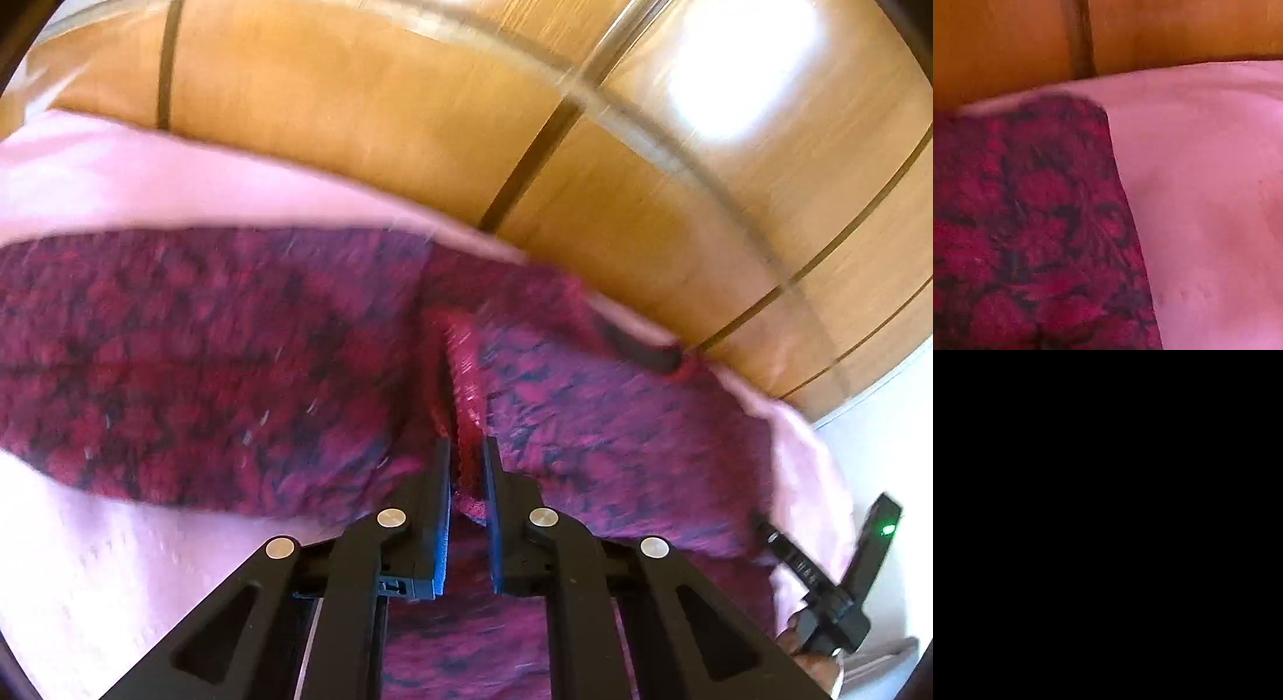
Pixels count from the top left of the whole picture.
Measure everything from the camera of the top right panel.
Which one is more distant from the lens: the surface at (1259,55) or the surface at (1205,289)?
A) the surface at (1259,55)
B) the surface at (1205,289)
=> A) the surface at (1259,55)
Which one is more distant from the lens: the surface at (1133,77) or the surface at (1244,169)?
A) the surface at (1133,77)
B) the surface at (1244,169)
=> A) the surface at (1133,77)
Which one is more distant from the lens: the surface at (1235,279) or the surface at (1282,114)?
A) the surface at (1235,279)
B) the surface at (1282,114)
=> B) the surface at (1282,114)
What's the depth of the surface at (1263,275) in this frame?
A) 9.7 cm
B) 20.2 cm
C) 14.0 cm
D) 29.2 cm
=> C) 14.0 cm
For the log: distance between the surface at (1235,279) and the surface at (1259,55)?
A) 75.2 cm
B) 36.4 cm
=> B) 36.4 cm
